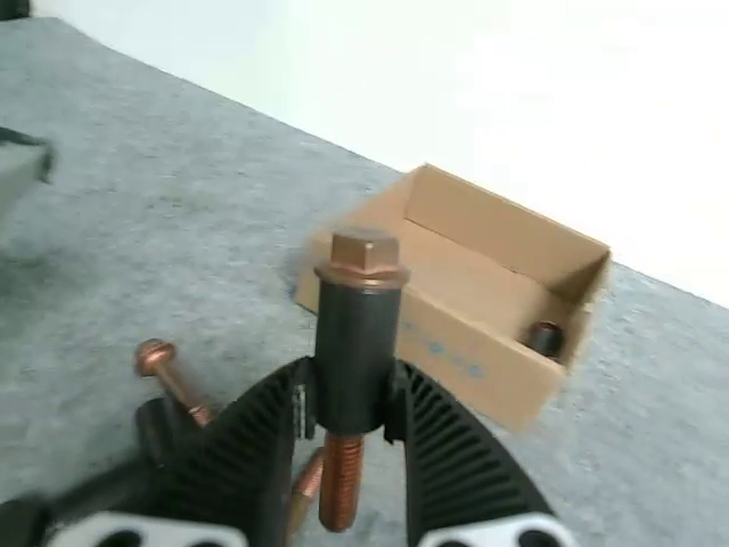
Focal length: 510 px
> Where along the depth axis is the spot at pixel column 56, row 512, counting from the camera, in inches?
7.0 inches.
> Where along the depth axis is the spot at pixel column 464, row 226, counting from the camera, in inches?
15.3 inches.
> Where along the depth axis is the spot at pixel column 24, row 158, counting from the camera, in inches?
5.9 inches.
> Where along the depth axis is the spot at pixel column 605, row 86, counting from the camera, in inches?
15.1 inches.
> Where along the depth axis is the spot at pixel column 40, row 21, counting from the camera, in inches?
23.5 inches.
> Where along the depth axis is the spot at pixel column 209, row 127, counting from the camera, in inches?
18.7 inches.
